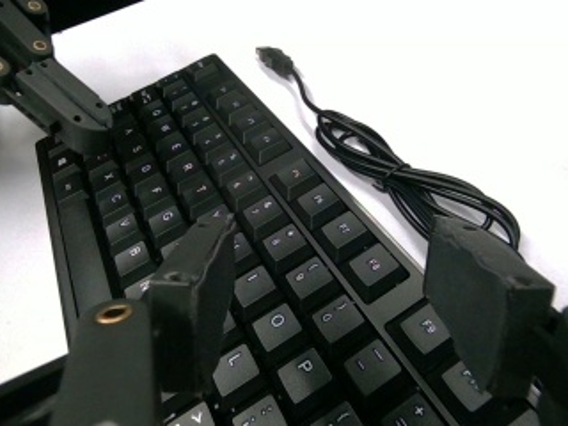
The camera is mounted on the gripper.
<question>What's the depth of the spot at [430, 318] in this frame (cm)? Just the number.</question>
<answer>12.3</answer>
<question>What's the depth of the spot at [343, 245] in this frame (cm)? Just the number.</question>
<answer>14.6</answer>
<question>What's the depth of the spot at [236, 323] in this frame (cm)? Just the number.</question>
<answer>13.9</answer>
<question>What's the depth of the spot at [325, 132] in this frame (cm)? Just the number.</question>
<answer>20.4</answer>
